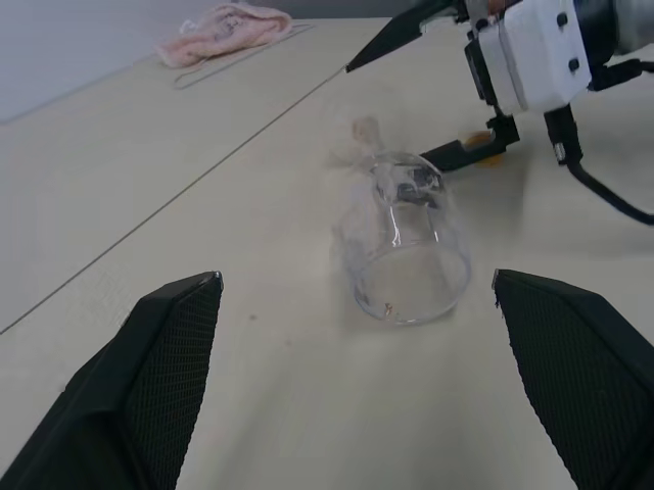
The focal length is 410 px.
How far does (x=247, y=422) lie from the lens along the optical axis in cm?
16.8

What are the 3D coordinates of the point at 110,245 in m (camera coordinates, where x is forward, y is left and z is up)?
(0.273, 0.148, 0.001)

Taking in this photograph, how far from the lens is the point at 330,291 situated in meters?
0.217

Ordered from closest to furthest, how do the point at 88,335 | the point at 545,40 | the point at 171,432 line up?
1. the point at 171,432
2. the point at 545,40
3. the point at 88,335

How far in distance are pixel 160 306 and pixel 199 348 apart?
0.016 meters

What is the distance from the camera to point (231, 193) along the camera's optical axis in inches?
11.92

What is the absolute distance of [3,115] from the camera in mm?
499

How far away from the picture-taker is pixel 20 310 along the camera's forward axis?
0.238m

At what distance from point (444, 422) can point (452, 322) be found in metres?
0.050

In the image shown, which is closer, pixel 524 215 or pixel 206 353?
pixel 206 353

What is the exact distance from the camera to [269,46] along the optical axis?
1.959 ft

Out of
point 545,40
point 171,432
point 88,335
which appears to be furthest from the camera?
point 88,335

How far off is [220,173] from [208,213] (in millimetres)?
55

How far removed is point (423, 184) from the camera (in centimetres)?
21.4

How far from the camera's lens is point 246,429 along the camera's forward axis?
0.166m

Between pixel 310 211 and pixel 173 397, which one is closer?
pixel 173 397

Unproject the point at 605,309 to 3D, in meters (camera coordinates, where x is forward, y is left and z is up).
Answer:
(0.071, -0.050, -0.011)

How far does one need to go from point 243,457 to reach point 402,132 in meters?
0.271

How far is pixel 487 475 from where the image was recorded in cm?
14.1

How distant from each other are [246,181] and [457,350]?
0.205 meters

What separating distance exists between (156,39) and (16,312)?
0.569m

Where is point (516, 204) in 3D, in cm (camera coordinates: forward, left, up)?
(24.4, -11.5, 2.6)

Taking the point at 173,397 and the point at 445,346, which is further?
the point at 445,346
